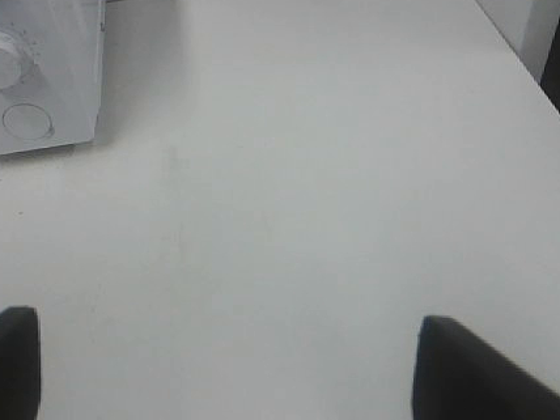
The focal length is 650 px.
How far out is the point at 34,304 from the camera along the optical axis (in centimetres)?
42.6

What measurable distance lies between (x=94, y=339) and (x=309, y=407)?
5.49 inches

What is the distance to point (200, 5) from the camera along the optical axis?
651mm

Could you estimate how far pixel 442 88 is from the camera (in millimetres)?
549

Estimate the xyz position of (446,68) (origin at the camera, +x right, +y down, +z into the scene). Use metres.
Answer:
(0.141, -0.120, 0.566)

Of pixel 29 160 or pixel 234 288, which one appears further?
pixel 29 160

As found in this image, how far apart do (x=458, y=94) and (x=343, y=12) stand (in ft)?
0.505

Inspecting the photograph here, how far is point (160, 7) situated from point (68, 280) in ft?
1.092

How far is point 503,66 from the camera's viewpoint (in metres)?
0.564

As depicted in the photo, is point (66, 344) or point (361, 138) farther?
point (361, 138)

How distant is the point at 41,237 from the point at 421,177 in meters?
0.279

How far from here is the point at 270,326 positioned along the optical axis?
1.341ft

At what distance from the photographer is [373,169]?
1.616 ft

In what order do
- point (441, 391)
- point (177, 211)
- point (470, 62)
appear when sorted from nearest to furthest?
1. point (441, 391)
2. point (177, 211)
3. point (470, 62)

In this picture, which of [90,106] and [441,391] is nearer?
[441,391]

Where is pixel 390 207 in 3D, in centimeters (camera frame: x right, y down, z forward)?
(7.7, -0.2, 46.7)

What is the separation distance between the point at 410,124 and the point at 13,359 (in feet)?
1.490

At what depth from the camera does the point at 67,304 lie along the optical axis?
1.396ft

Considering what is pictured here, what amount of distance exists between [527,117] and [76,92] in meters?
0.343

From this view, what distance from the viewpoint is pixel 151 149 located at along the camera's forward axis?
0.517 m

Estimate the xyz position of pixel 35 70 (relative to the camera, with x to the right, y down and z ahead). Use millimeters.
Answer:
(-170, -98, 444)

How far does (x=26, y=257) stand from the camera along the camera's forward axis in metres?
0.453

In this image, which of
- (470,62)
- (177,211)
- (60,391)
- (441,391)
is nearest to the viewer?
(441,391)
